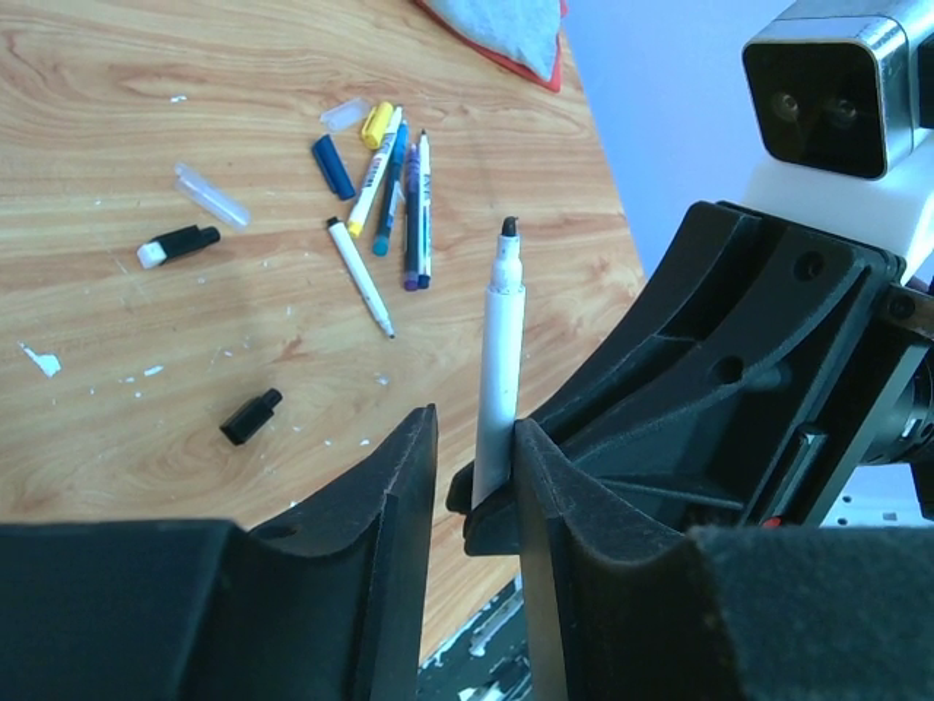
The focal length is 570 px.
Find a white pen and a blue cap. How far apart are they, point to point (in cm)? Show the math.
White pen: at (339, 232), depth ≈ 35.9 cm
Blue cap: at (326, 154), depth ≈ 36.3 cm
Difference across the image ≈ 5.3 cm
Depth difference = 36.3 − 35.9 = 0.4 cm
Total distance = √(difference across the image² + depth difference²) = √(5.3² + 0.4²) = 5.3 cm
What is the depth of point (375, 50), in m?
0.434
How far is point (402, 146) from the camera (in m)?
0.422
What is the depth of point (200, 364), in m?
0.284
